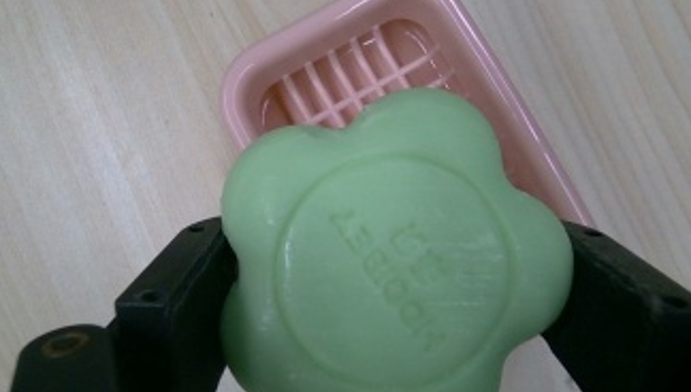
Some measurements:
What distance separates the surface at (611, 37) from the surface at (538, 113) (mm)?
42 mm
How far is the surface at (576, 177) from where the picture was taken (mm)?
179 mm
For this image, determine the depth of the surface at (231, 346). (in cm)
7.8 cm
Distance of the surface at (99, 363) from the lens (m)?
0.059 m
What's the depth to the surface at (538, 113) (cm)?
18.0 cm
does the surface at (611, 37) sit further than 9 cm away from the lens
yes
